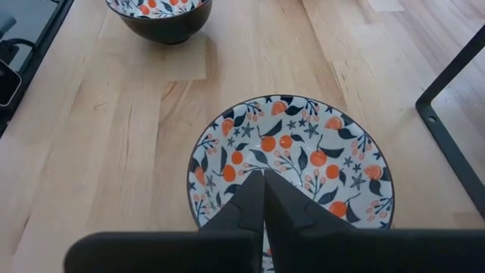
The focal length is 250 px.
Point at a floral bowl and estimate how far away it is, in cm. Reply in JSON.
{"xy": [285, 133], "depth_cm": 19.3}
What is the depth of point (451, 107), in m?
0.24
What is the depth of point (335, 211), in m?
0.17
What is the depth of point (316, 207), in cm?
7.1
